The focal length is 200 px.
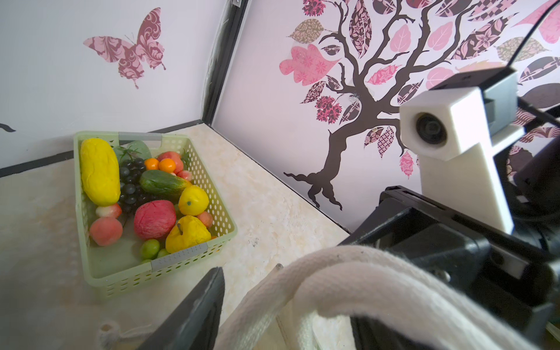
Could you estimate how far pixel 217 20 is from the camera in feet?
2.002

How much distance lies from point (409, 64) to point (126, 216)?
723 mm

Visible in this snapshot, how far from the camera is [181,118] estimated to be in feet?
2.288

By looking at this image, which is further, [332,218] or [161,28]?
[332,218]

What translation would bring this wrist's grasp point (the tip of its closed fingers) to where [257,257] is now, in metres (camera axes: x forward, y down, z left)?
(0.350, 0.143, 0.058)

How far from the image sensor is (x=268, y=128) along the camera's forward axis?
0.726 meters

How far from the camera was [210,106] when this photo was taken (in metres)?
0.767

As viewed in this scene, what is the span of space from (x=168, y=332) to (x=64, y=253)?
15.31 inches

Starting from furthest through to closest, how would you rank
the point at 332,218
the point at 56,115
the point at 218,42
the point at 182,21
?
the point at 332,218
the point at 218,42
the point at 182,21
the point at 56,115

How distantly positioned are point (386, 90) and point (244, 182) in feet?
1.572

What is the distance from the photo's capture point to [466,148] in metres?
0.101

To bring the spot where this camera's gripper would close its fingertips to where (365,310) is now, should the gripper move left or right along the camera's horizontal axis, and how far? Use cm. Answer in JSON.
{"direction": "right", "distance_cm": 2.7}

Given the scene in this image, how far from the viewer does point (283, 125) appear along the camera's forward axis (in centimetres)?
70.1

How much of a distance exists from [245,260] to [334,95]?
495mm

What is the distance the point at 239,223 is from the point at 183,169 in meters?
0.190

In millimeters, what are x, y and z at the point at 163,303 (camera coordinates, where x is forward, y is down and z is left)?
(311, 205, 190)

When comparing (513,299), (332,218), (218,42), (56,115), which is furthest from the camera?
(332,218)

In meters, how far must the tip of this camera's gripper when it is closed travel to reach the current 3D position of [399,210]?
0.095

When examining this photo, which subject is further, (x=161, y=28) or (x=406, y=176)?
(x=406, y=176)

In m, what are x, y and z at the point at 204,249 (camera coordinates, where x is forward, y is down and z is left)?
(0.321, 0.127, 0.130)

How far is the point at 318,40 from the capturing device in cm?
57.0

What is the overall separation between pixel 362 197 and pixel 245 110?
51.3cm

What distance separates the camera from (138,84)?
513mm

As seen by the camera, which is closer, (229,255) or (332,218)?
(229,255)

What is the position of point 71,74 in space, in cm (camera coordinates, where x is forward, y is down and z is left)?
(38.7, -17.0, 42.1)

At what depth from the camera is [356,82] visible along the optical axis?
569mm

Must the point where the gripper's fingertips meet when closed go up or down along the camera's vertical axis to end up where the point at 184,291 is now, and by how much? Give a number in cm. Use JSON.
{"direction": "down", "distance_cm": 15.0}
